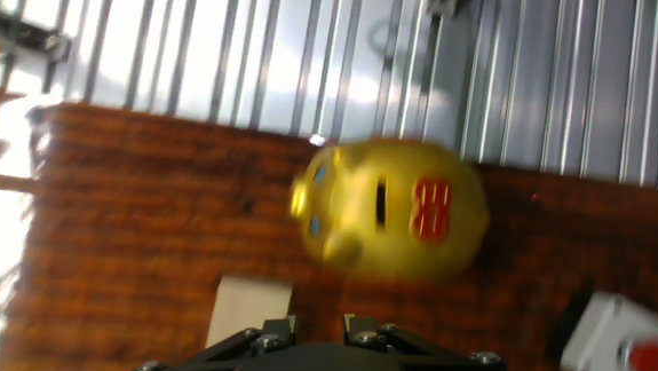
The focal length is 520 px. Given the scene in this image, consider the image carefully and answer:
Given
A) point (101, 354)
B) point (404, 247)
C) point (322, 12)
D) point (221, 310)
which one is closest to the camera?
point (404, 247)

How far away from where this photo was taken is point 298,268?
48.5 cm

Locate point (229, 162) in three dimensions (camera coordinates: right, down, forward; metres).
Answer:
(-0.095, -0.022, 0.491)

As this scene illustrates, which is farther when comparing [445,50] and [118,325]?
[445,50]

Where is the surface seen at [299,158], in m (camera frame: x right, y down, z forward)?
(-0.029, -0.026, 0.494)

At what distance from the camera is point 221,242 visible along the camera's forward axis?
19.08 inches

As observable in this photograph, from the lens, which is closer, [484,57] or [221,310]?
[221,310]

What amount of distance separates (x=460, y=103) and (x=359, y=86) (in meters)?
0.100

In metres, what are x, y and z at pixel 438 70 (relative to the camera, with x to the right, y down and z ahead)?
(0.108, -0.113, 0.509)

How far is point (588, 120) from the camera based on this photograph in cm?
50.9

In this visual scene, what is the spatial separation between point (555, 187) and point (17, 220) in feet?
1.661

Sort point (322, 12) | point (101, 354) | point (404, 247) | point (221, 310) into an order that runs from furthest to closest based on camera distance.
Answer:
point (322, 12), point (101, 354), point (221, 310), point (404, 247)

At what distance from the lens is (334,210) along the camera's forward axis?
0.386 m

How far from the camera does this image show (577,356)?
0.429 meters

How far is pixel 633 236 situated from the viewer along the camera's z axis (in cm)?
49.7

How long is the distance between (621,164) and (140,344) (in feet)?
1.596

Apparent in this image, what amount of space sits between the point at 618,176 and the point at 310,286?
12.43 inches

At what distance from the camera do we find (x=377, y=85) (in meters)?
0.506

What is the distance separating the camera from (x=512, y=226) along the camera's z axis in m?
0.494

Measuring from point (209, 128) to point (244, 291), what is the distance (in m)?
0.163

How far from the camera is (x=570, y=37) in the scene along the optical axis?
0.517m

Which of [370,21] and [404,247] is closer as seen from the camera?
[404,247]

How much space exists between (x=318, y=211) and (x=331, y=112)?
0.136m
